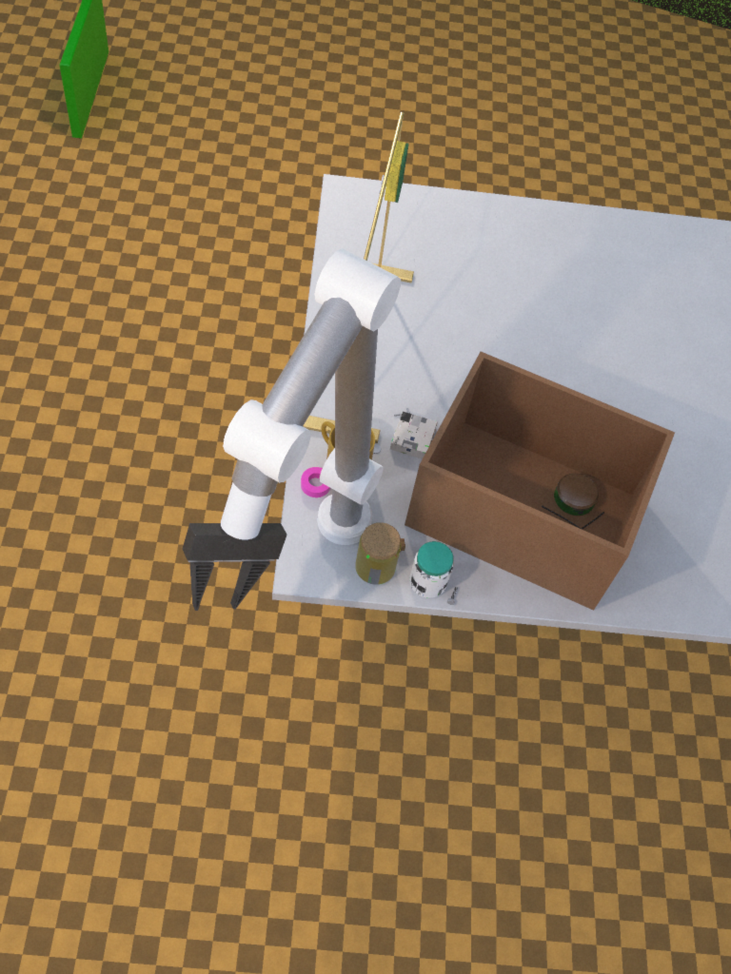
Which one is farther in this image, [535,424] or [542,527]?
[535,424]

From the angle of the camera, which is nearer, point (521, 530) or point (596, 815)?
point (521, 530)

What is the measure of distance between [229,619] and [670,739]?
3.957ft

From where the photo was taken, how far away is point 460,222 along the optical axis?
8.301 feet

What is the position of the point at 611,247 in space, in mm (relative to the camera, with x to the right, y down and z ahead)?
(597, -581, 2531)

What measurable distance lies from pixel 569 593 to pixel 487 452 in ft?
1.167

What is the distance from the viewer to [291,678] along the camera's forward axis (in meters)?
2.731

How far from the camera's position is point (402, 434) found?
214.8 centimetres

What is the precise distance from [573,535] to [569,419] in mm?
308

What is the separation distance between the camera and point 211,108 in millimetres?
3887

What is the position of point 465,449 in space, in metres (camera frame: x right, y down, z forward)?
(0.209, -0.078, 2.171)

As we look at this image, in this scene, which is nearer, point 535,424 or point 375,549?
point 375,549

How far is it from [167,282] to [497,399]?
1672mm

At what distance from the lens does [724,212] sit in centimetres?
384.5

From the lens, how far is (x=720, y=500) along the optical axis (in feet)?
7.102

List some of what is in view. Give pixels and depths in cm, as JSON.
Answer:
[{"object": "jar", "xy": [431, 569], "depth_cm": 189.9}]

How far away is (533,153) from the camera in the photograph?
3.921m

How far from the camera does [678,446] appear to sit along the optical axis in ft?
7.315
